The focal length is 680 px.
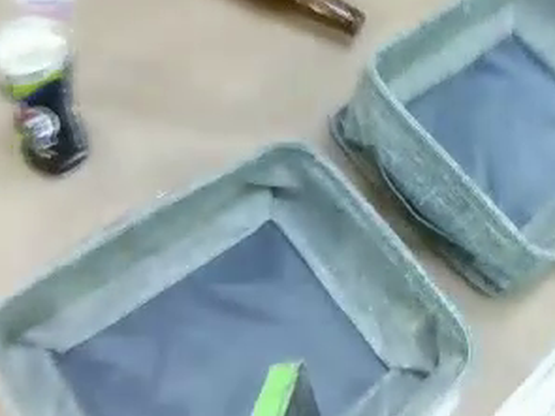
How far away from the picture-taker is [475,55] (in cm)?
66.2

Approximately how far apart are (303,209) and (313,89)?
5.35 inches

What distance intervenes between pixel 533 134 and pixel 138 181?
0.376 metres

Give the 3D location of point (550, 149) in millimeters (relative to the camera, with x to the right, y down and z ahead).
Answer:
(266, -57, 628)

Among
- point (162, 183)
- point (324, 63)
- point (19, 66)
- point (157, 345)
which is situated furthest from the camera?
point (324, 63)

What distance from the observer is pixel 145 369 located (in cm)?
48.7

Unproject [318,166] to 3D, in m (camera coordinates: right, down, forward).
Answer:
(0.030, -0.031, 0.506)

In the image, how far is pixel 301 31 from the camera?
0.652 meters

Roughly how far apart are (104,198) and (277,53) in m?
0.216

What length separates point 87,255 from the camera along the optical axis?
44.4 centimetres

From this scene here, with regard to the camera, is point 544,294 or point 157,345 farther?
point 544,294

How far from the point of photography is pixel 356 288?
1.738ft

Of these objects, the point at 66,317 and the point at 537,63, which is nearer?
the point at 66,317

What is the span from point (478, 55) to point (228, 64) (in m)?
0.256

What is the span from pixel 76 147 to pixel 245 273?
169mm

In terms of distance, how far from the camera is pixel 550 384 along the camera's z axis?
67.9 cm

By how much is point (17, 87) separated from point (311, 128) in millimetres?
265

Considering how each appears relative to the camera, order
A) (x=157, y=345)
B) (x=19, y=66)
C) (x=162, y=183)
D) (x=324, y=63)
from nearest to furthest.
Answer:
(x=19, y=66) < (x=157, y=345) < (x=162, y=183) < (x=324, y=63)

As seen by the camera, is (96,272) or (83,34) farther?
(83,34)

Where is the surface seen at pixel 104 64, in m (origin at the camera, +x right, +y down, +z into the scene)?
(-0.161, -0.128, 0.603)

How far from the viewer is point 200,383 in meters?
0.490

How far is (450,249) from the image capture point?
21.44 inches

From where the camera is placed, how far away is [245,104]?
0.606 meters
